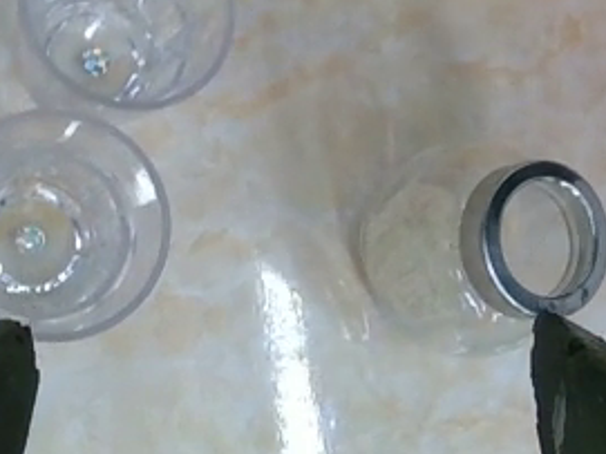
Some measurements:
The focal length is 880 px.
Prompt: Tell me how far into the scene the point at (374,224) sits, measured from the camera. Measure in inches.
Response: Approximately 17.2 inches.

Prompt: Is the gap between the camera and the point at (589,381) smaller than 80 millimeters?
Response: Nope

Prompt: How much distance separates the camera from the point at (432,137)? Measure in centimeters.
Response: Its depth is about 48.1 centimeters.

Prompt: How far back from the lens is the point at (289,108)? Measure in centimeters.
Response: It's roughly 44.9 centimeters from the lens.

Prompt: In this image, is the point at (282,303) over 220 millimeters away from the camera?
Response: Yep

